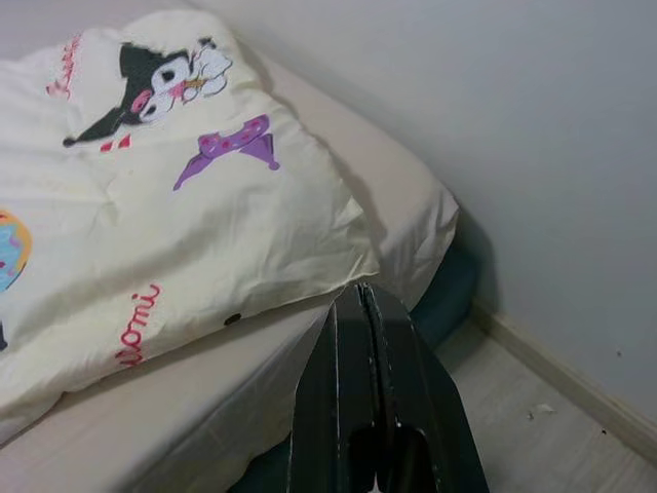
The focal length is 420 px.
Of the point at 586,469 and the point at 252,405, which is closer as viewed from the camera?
the point at 252,405

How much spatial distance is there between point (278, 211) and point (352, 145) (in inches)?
8.12

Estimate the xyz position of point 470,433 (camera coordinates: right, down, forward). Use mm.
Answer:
(23, 30, 68)

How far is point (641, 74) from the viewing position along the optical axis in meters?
0.331

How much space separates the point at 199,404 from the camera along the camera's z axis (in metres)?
0.410

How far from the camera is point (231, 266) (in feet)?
1.338

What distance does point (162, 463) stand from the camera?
0.398m

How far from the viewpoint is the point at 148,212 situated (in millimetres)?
446

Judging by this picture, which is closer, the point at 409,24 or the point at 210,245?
the point at 210,245

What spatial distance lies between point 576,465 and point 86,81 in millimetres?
972

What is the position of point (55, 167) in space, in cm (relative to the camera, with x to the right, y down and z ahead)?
(-35.1, -10.1, 53.9)

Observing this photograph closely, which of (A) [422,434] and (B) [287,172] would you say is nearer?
(A) [422,434]

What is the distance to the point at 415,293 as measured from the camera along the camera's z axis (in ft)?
1.852

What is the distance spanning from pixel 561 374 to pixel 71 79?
92.3 cm

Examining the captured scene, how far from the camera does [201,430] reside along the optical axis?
1.344 feet

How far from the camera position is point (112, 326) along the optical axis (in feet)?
1.341

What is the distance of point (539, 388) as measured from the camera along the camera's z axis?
2.420 ft

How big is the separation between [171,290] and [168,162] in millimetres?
156

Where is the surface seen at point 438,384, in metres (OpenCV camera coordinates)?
(0.020, 0.025, 0.074)

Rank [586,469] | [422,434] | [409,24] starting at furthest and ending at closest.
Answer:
1. [586,469]
2. [409,24]
3. [422,434]

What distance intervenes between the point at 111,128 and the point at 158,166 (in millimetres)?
164

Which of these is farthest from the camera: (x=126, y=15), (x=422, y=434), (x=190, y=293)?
(x=126, y=15)

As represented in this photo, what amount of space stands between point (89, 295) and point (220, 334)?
137mm
